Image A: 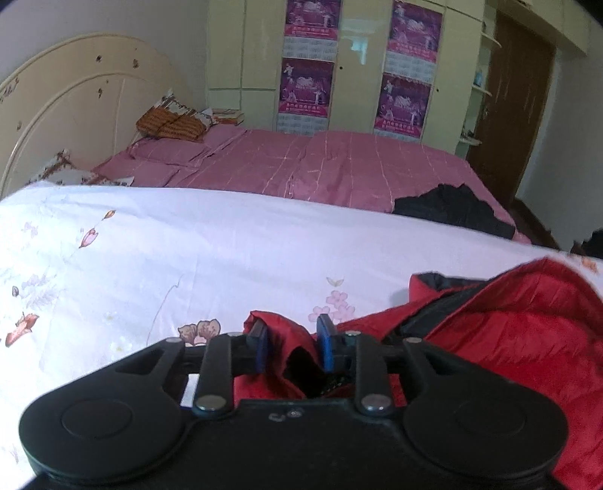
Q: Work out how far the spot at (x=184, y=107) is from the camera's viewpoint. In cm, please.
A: 134.3 cm.
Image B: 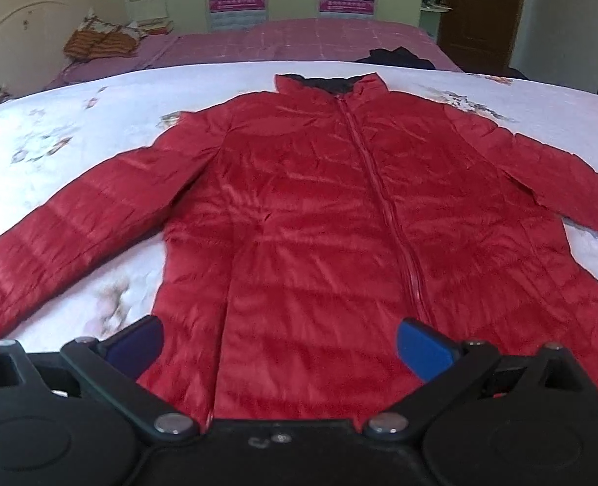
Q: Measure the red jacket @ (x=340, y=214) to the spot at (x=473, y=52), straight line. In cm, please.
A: 329.9 cm.
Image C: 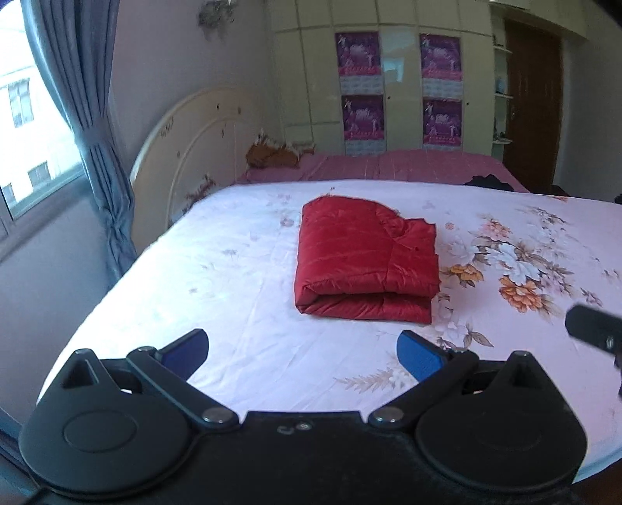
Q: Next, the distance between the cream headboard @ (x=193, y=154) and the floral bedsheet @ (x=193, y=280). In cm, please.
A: 99.3 cm.
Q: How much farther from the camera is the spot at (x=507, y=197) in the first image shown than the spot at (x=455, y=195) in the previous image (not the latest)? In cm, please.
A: 211.3 cm.
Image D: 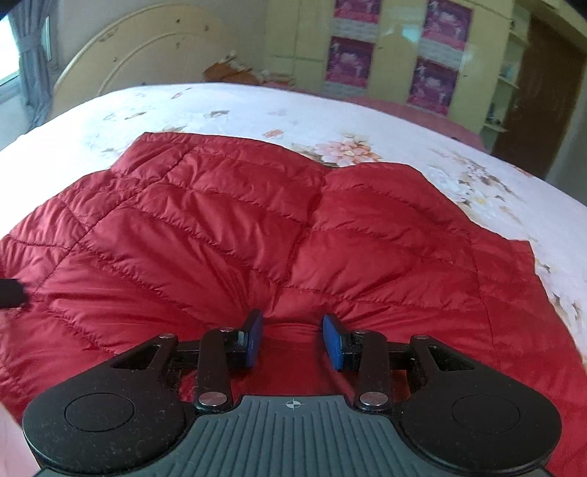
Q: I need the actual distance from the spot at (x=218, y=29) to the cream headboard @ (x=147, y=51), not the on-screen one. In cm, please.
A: 66.1 cm.
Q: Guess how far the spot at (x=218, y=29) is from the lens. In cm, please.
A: 131.9 cm.
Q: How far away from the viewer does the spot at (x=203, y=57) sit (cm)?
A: 134.1 cm.
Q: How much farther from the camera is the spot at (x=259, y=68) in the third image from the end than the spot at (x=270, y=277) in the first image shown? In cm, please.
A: 40.2 cm.
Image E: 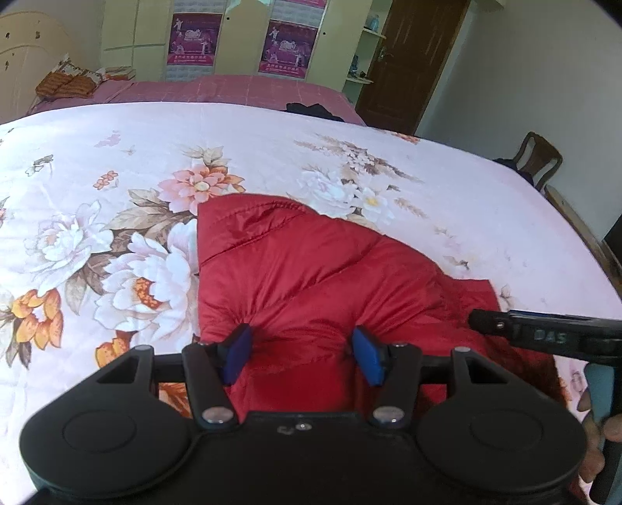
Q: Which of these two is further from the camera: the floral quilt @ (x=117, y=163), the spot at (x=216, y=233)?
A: The floral quilt @ (x=117, y=163).
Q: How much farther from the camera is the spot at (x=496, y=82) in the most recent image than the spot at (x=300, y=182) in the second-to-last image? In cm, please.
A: 163.7 cm.
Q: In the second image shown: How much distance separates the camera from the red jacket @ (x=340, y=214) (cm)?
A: 34.4 cm.
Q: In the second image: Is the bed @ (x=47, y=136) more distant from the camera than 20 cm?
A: Yes.
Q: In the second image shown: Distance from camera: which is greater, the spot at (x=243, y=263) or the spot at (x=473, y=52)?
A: The spot at (x=473, y=52).
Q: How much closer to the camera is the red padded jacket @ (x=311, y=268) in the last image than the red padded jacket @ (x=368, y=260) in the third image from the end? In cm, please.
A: 28.2 cm.
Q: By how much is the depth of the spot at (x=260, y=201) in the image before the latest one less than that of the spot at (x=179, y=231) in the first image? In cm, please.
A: 6.8 cm.
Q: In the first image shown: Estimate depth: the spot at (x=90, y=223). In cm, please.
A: 27.2 cm.
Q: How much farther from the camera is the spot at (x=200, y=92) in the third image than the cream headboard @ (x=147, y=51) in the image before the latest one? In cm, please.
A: 33.0 cm.
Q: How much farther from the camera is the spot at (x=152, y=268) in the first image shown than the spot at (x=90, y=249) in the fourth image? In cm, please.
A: 7.4 cm.
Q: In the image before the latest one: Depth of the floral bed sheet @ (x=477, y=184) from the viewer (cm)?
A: 36.9 cm.
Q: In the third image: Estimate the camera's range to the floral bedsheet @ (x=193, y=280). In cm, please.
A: 56.8 cm.
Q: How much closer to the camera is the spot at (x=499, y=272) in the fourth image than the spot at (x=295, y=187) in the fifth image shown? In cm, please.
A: 13.7 cm.
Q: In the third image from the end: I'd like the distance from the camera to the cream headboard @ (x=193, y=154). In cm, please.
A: 130.3 cm.
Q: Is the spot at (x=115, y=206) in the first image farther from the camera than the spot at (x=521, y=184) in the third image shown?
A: No.
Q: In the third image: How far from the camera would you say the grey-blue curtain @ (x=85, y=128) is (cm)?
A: 67.1 cm.
